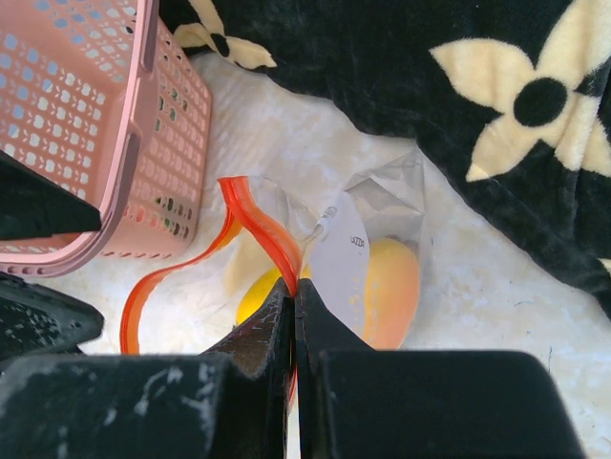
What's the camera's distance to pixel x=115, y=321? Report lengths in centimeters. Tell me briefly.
Estimated at 46.0 cm.
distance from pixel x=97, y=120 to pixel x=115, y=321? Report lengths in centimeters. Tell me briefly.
26.3 cm
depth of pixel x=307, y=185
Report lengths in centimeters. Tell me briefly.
About 43.4 cm from the camera.
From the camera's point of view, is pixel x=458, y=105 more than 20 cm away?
yes
